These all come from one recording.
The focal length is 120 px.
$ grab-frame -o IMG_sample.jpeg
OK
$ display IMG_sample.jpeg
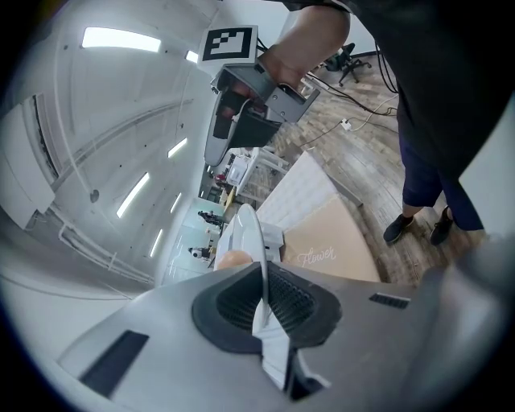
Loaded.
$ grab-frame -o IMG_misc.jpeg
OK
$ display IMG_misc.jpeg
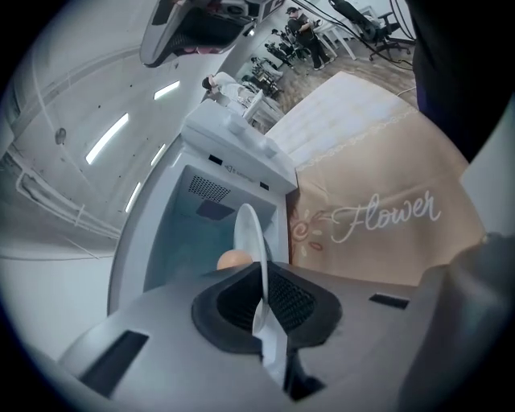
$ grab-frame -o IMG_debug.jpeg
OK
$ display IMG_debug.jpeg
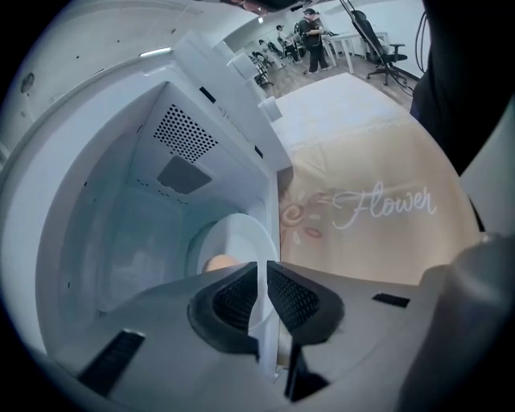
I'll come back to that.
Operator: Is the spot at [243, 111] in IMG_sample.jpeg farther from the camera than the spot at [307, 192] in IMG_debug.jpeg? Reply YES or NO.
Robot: NO
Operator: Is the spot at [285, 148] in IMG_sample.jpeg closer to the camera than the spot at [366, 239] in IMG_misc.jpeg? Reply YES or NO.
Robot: NO
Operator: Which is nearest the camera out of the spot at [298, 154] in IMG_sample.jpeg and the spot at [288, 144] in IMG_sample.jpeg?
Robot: spot at [298, 154] in IMG_sample.jpeg
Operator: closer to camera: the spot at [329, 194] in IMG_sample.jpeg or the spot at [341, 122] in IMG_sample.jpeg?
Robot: spot at [329, 194] in IMG_sample.jpeg
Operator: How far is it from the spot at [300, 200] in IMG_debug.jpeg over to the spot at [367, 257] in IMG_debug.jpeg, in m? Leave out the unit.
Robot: 0.12
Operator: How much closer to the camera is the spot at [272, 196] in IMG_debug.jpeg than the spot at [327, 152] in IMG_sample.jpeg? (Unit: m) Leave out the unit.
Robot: 1.23
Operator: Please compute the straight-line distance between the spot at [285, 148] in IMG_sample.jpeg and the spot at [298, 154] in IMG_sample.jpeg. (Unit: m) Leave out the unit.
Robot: 0.81
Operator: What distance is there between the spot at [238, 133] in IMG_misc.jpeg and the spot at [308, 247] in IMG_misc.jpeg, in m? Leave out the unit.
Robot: 0.22
